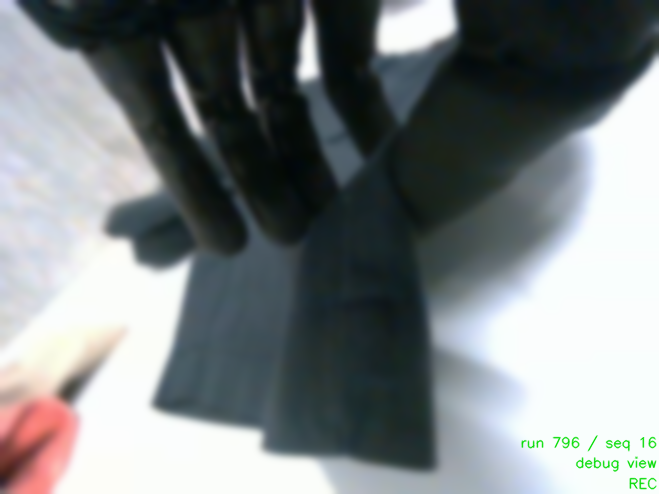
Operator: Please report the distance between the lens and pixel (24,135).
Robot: About 59.1 cm
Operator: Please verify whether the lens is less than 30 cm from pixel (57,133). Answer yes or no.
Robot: No
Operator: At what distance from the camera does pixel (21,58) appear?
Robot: About 57.8 cm
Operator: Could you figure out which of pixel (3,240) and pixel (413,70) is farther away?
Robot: Pixel (3,240)
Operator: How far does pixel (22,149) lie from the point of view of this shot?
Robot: About 59.2 cm
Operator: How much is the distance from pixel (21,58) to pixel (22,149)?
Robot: About 13.0 cm
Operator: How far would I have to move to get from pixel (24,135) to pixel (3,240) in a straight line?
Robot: About 15.8 cm
